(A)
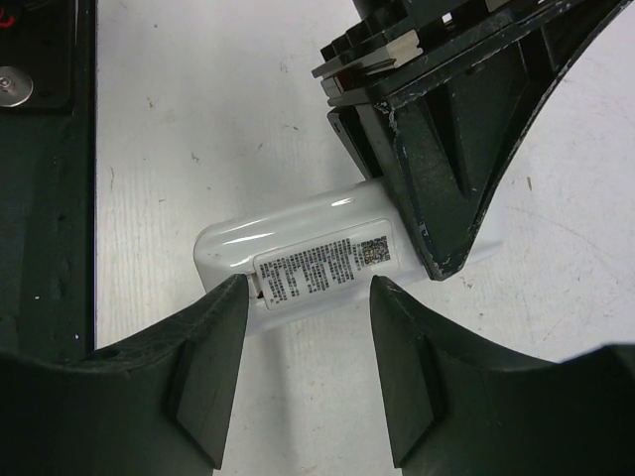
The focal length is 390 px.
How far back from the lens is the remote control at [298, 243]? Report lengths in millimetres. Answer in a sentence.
I'd estimate 150 mm.
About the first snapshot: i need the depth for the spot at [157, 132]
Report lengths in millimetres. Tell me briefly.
Around 280 mm.
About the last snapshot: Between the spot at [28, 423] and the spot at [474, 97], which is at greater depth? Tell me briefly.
Looks like the spot at [474, 97].
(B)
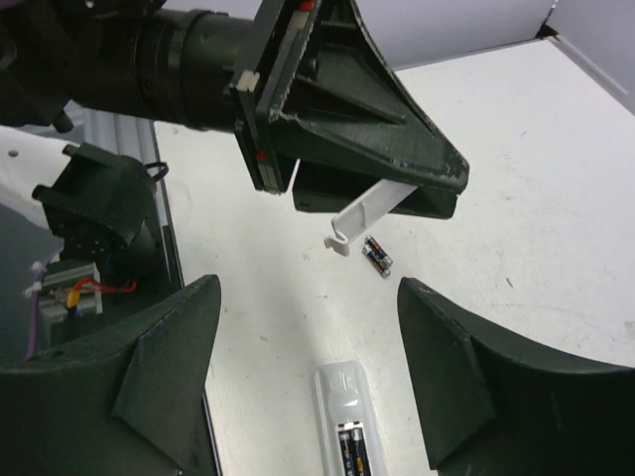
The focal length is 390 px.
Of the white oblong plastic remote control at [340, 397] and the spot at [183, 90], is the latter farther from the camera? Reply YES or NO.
NO.
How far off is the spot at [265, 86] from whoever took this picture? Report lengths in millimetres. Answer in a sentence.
The camera is 151 mm from the spot at [265, 86].
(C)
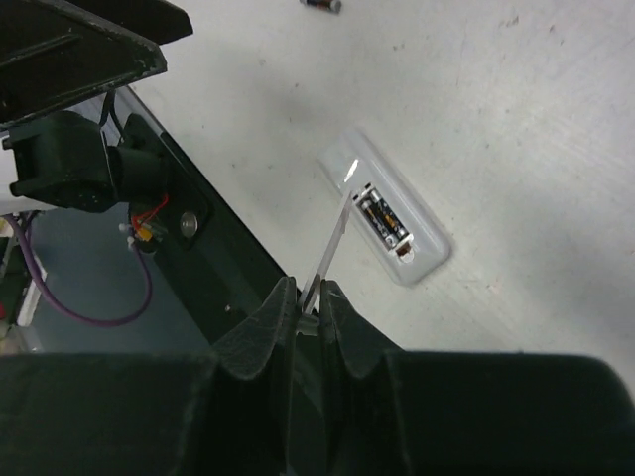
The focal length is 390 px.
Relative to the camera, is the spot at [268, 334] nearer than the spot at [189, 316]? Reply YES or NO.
YES.
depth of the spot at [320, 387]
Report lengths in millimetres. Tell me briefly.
Estimated at 353 mm.
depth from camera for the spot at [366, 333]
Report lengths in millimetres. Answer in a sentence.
It's about 89 mm away.
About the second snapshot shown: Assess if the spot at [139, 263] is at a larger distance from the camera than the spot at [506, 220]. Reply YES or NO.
NO.
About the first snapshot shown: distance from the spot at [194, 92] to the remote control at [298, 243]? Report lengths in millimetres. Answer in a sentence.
It's about 199 mm.
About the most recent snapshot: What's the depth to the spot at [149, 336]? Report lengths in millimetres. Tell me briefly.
Around 510 mm.
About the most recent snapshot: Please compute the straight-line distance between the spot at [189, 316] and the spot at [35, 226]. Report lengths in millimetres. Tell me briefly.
roughly 456 mm
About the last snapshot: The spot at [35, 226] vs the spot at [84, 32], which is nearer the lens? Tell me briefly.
Going with the spot at [84, 32].
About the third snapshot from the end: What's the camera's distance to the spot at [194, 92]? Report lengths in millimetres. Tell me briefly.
293 mm, roughly.
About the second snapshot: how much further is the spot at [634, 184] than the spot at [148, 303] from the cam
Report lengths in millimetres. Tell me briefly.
109 mm behind.
